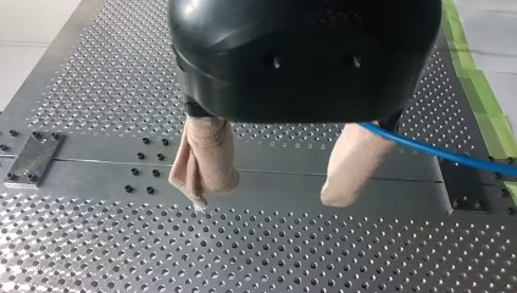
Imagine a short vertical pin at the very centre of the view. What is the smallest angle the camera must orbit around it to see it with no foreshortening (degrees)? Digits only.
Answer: 49
